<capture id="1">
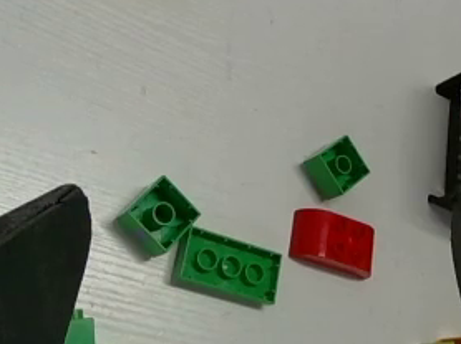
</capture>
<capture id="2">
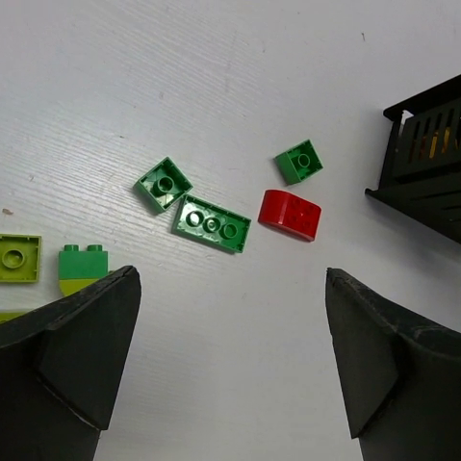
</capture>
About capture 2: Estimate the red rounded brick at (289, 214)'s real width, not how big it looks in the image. about 3.5 centimeters
